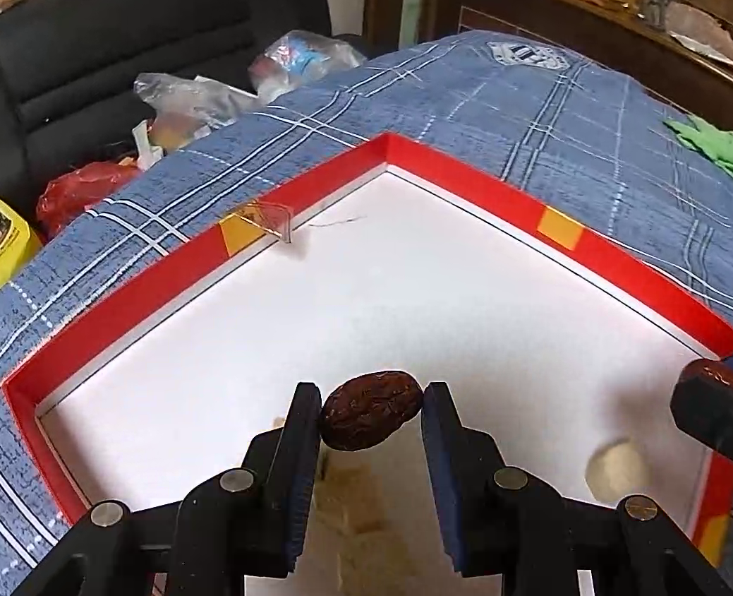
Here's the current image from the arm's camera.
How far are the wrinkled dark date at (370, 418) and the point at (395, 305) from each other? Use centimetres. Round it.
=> 10 centimetres
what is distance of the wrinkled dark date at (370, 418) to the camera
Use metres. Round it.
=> 0.11 metres
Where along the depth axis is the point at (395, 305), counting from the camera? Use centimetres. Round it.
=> 21 centimetres
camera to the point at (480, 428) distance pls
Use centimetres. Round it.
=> 17 centimetres
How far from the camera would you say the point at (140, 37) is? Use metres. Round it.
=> 0.77 metres
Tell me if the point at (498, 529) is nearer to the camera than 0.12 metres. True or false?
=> True
